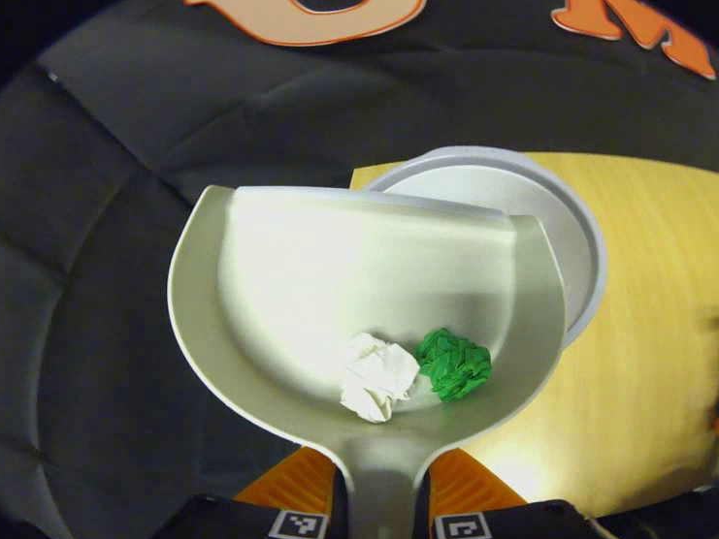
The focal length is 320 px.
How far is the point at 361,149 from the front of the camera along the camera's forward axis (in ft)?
1.601

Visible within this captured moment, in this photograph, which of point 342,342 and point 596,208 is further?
point 596,208

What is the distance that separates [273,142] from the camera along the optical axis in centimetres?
47.0

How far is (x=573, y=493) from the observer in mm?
239

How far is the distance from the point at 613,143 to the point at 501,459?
1.926 feet

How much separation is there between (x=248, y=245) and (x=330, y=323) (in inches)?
2.59

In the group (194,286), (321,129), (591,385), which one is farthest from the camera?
(321,129)

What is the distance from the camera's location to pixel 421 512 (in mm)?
65

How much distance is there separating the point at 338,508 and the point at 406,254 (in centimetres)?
13.9

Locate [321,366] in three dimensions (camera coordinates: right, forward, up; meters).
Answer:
(-0.020, 0.148, -0.055)

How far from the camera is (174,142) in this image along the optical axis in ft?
1.461

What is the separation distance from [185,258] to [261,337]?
0.060 metres

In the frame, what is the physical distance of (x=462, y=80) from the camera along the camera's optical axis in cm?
32.5

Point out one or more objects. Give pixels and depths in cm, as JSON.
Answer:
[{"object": "dustpan", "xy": [377, 272], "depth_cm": 16.5}]

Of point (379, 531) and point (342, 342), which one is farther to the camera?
point (342, 342)

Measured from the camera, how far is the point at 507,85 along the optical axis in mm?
312

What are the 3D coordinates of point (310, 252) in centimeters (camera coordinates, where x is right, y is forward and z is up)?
(-2.6, 16.5, 1.1)

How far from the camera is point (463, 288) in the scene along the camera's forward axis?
16.6cm
